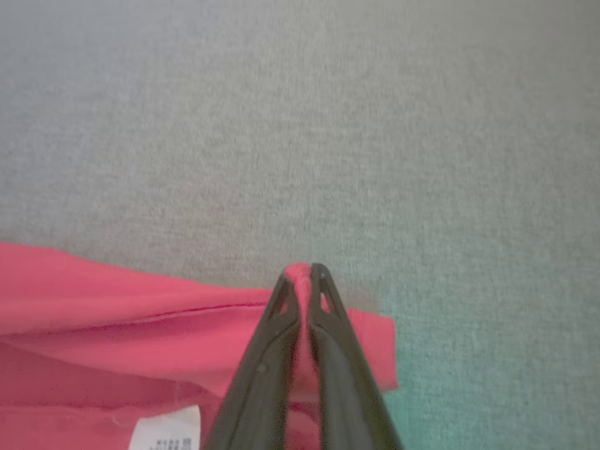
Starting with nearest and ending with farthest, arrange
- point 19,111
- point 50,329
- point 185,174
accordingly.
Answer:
point 50,329 < point 185,174 < point 19,111

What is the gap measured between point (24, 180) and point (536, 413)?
28.6 centimetres

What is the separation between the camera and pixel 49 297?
0.135m

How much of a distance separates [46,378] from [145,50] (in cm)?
21.3

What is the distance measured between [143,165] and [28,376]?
11.5 centimetres

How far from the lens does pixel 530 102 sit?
0.194 m

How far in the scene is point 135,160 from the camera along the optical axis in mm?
177

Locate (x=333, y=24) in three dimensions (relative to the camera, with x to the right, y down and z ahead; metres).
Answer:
(0.024, -0.146, 0.233)

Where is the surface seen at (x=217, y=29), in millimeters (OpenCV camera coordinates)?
(-60, -142, 233)

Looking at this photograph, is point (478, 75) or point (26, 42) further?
point (26, 42)

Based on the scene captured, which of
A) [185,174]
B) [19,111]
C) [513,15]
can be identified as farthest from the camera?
[513,15]

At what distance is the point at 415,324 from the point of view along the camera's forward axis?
0.136 m

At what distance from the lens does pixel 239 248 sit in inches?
6.03

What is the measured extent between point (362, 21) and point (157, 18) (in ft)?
0.513

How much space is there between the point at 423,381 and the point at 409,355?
0.012 metres

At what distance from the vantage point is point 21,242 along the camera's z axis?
15.9cm

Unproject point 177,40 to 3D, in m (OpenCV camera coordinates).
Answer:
(-0.088, -0.132, 0.228)

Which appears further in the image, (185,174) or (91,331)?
(185,174)

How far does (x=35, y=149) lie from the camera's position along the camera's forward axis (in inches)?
7.29

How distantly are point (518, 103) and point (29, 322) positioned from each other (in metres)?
0.285

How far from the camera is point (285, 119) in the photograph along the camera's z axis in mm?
188

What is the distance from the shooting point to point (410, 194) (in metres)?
0.164
